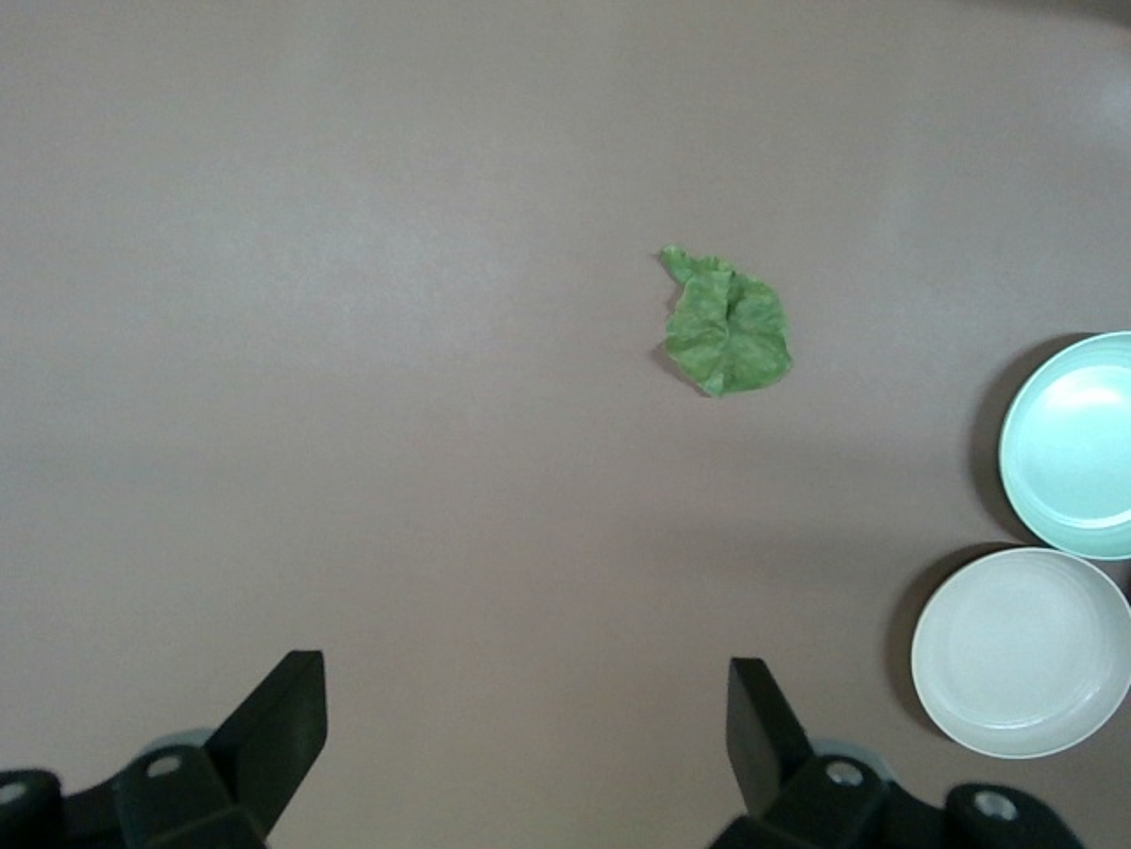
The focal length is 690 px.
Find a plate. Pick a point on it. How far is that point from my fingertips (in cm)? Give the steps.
Where the fingertips would meet: pixel (528, 691), depth ≈ 16.4 cm
Plate: pixel (1022, 637), depth ≈ 62.0 cm
Ahead = object depth − fingertip depth = 62.0 − 16.4 = 45.6 cm
Right of the fingertips ≈ 42.3 cm
Down from the fingertips ≈ 12.5 cm
Total distance = √(ahead² + right² + down²) = √(45.6² + 42.3² + 12.5²) = 63.4 cm
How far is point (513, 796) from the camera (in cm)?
65.9
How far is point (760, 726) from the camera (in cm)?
12.3
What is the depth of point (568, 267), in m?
0.598
